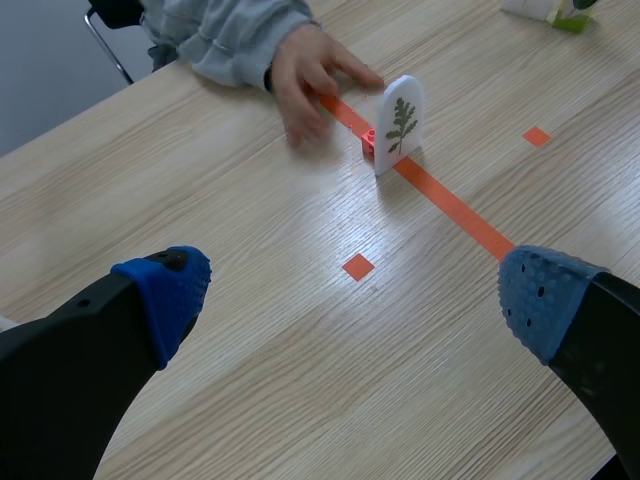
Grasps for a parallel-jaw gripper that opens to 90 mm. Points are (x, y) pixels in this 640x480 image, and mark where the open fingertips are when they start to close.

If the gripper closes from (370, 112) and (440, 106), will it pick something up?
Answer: Yes

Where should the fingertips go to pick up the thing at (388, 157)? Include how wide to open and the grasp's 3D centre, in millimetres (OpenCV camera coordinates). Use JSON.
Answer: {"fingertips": [[362, 113], [433, 113]], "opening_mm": 58, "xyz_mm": [61, -113, 327]}

